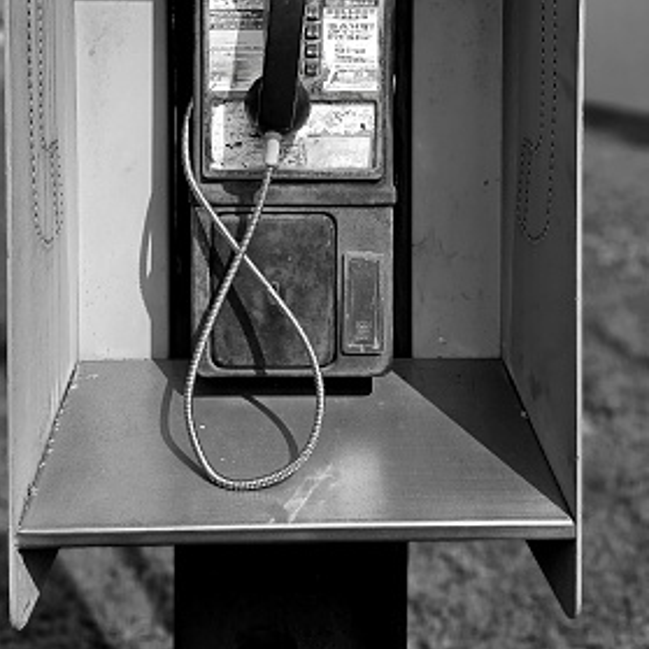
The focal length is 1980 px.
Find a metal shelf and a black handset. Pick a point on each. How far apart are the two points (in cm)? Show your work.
Metal shelf: at (347, 482), depth ≈ 173.1 cm
Black handset: at (287, 15), depth ≈ 176.0 cm
Gap in the image plane ≈ 41.3 cm
Depth gap = 176.0 − 173.1 = 2.9 cm
Total distance = √(gap in the image plane² + depth gap²) = √(41.3² + 2.9²) = 41.4 cm
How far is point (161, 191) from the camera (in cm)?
202.4
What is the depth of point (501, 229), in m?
2.03
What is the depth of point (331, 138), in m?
1.85
